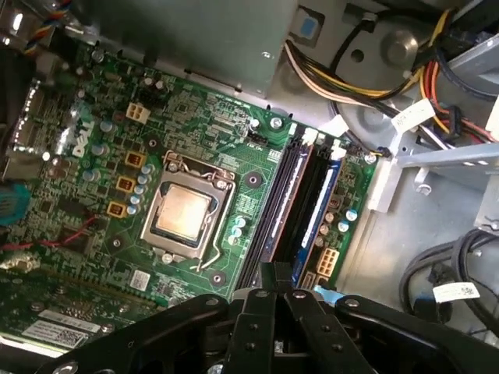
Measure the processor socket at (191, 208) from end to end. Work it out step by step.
Physical size ≈ 6.9 cm
Edges: (176, 257), (206, 163)
Size in pixels = sqrt((206 - 176)^2 + (257 - 163)^2) = 99 px
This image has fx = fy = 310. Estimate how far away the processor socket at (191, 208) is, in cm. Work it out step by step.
Depth = focal length * physical size / size in pixels = 310 * 6.9 / 99 = 21.6 cm
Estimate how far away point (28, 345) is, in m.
0.15
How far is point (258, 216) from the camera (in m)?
0.22
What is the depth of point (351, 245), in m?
0.23
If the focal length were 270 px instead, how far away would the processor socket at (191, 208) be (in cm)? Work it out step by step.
Depth = focal length * physical size / size in pixels = 270 * 6.9 / 99 = 18.8 cm
